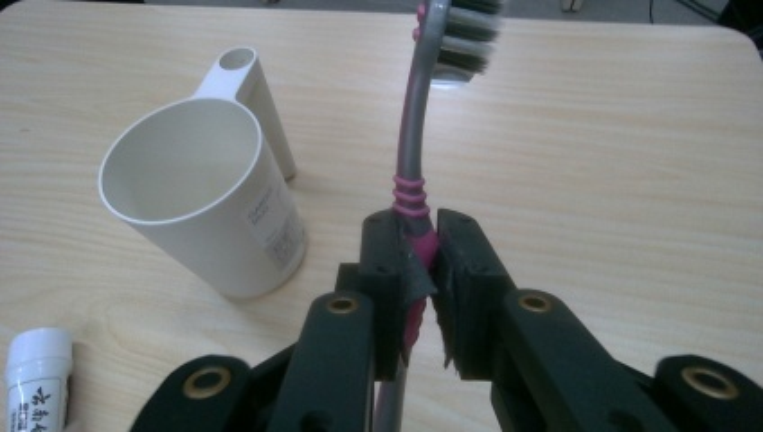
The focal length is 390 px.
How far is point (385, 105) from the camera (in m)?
0.32
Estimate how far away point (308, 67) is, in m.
0.36
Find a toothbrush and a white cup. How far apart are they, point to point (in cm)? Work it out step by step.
Toothbrush: at (459, 22), depth ≈ 9.1 cm
White cup: at (191, 184), depth ≈ 22.7 cm
Difference in the image plane ≈ 13.1 cm
Depth difference = 22.7 - 9.1 = 13.6 cm
Straight-line distance = sqrt(difference in the image plane^2 + depth difference^2) = sqrt(13.1^2 + 13.6^2) = 18.9 cm
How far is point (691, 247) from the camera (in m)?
0.23
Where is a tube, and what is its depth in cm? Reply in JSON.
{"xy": [38, 369], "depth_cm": 20.1}
